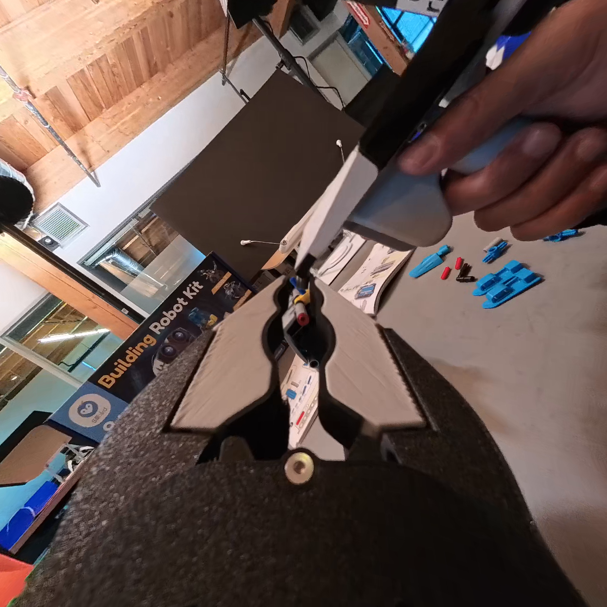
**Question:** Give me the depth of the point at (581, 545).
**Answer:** Approximately 0.3 ft.

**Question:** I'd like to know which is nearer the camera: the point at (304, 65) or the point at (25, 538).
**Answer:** Pretty sure it's the point at (25, 538).

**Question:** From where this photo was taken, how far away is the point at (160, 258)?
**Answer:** Looks like 12.8 ft.

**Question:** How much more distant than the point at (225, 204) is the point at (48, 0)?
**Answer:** Around 5.2 ft deeper.

